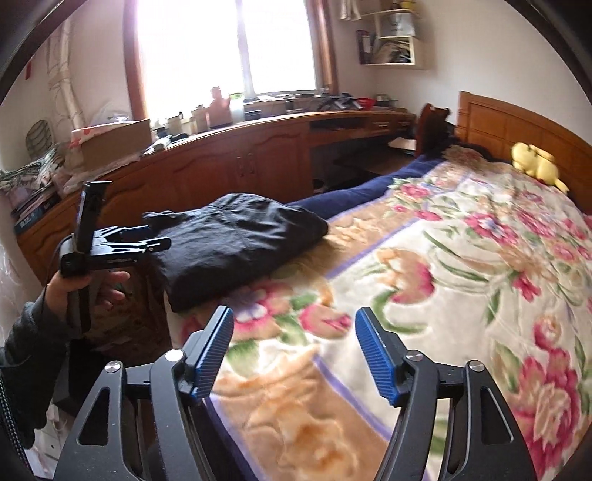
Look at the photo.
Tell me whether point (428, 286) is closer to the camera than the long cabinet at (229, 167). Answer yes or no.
yes
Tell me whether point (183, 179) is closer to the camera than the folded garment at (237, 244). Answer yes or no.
no
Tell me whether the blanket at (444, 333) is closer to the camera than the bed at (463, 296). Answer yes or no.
yes
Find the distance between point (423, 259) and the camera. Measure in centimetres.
39.4 cm or so.
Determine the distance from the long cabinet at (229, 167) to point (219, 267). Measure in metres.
0.703 m
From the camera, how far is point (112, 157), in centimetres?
Approximately 53.1 cm.
